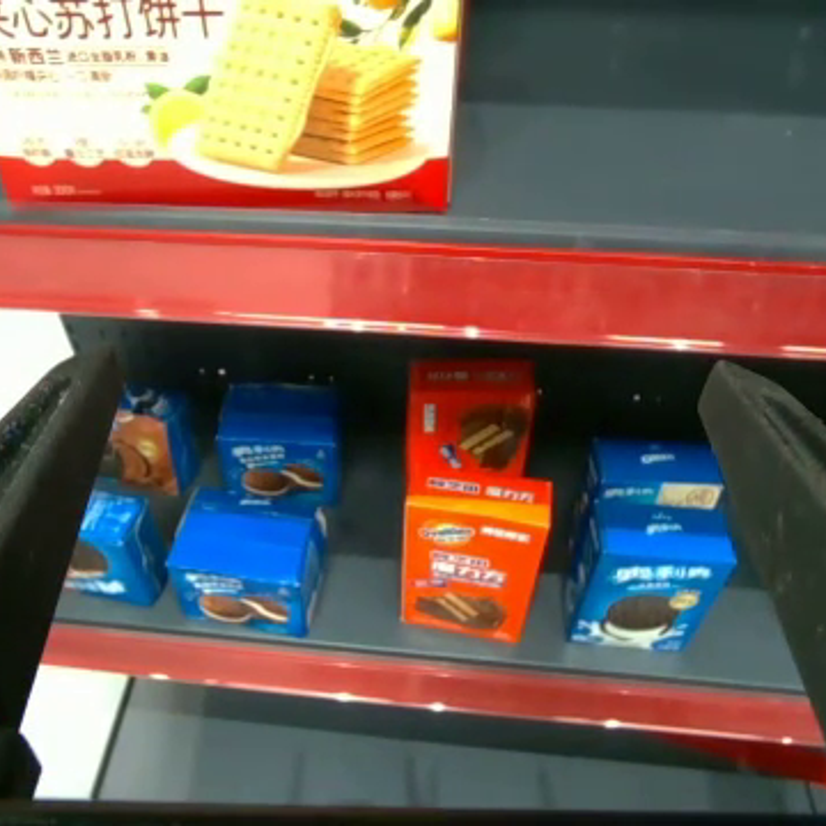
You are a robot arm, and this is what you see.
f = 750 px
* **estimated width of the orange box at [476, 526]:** 11 cm
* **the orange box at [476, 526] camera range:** 62 cm
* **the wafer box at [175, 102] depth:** 31 cm
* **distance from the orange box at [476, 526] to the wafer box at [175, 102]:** 42 cm
